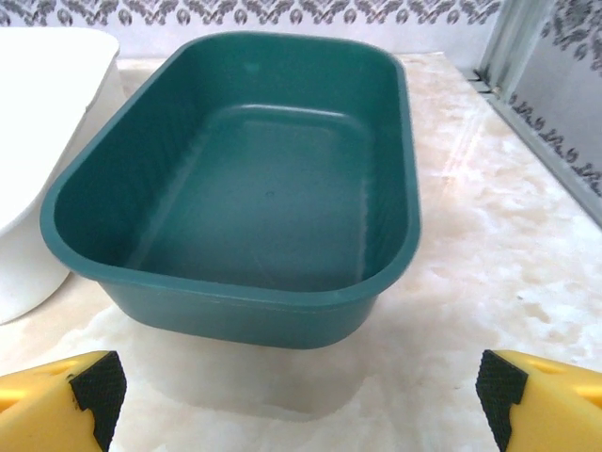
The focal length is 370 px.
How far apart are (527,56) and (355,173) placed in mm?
305

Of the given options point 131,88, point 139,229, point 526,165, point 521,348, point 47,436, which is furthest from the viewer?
point 131,88

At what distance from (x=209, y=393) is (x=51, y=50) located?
287 millimetres

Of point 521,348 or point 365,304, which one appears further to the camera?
point 521,348

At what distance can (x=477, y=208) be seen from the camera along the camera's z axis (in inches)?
10.28

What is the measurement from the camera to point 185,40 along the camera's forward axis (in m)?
0.403

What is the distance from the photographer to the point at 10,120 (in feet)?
1.011

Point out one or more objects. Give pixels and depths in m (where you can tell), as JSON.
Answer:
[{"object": "dark teal tub", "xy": [274, 188], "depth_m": 0.262}, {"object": "white tub", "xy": [38, 141]}]

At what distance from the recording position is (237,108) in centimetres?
32.2

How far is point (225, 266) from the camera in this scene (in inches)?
8.45

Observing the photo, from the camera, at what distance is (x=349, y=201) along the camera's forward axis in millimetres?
254

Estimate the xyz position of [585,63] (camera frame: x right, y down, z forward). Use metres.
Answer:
(0.272, -0.159, 0.350)

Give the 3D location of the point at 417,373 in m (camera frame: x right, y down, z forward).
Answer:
(0.056, 0.070, 0.179)

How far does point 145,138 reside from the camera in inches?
9.22

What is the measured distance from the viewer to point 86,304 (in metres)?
0.199

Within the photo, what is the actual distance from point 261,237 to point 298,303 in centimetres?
10.9

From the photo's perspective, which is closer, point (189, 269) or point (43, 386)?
point (43, 386)
